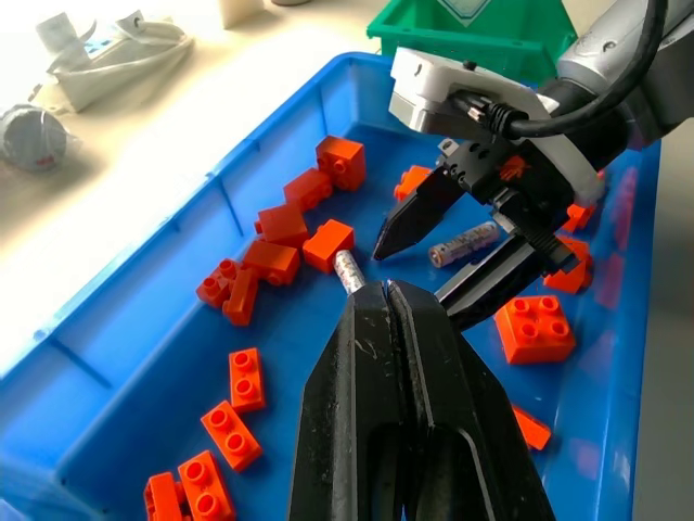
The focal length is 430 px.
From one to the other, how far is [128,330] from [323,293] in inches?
4.16

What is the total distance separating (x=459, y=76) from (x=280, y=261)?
144mm

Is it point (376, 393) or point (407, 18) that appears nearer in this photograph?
point (376, 393)

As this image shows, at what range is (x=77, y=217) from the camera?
0.315 metres

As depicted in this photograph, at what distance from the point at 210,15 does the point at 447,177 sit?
421 mm

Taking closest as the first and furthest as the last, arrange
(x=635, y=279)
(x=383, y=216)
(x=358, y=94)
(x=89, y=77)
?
1. (x=635, y=279)
2. (x=383, y=216)
3. (x=358, y=94)
4. (x=89, y=77)

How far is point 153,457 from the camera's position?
20.2 centimetres

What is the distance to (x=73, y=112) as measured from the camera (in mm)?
399

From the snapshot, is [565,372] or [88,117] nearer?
[565,372]

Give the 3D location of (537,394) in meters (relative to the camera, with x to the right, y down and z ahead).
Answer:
(0.093, 0.062, 0.206)

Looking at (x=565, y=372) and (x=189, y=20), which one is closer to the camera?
(x=565, y=372)

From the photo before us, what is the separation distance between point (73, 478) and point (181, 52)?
0.428m

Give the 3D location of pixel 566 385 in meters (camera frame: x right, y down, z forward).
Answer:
(0.106, 0.057, 0.204)

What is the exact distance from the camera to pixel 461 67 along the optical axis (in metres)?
0.154

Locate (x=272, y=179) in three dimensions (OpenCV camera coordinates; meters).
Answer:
(-0.048, -0.057, 0.285)

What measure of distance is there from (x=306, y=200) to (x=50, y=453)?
0.638 feet

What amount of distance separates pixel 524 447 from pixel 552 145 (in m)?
0.149

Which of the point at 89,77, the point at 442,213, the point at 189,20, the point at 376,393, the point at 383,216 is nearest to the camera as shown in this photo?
the point at 376,393

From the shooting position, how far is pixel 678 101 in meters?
0.178

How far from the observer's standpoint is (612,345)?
0.543 ft

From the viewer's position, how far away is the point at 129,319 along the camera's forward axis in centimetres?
21.3

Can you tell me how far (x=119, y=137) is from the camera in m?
0.379

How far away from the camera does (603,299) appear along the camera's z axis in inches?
7.77
